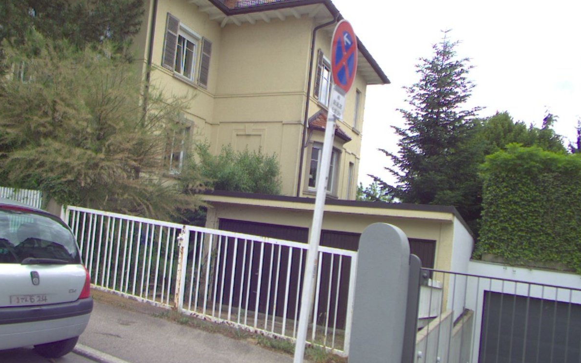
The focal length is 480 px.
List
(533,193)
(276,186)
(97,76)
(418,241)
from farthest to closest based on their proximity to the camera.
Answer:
(276,186)
(533,193)
(418,241)
(97,76)

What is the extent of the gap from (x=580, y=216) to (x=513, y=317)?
10.6 ft

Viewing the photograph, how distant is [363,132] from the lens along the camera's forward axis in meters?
24.2

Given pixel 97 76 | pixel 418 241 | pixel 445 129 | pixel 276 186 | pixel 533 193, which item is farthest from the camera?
pixel 445 129

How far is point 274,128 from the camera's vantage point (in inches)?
695

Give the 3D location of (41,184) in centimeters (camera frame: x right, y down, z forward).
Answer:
(-478, 5, 875)

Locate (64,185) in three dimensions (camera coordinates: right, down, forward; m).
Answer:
(-3.82, 0.05, 7.75)

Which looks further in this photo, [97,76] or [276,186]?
[276,186]

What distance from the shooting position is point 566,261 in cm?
1383

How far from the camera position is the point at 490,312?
14480 millimetres

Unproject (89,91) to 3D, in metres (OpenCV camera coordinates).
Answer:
(-3.66, -1.58, 8.47)

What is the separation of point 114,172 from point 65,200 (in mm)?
978

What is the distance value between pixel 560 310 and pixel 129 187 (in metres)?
12.0

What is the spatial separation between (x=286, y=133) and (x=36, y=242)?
13.6m

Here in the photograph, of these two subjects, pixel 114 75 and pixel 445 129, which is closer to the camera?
pixel 114 75

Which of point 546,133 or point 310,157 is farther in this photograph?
point 546,133

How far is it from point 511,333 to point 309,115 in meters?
9.32

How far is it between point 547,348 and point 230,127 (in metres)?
12.3

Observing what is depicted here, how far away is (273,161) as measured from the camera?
52.6 feet

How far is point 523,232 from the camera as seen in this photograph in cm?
1448

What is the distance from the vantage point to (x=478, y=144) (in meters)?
18.5

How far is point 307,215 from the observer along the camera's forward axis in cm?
1148

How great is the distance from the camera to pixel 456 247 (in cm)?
1046
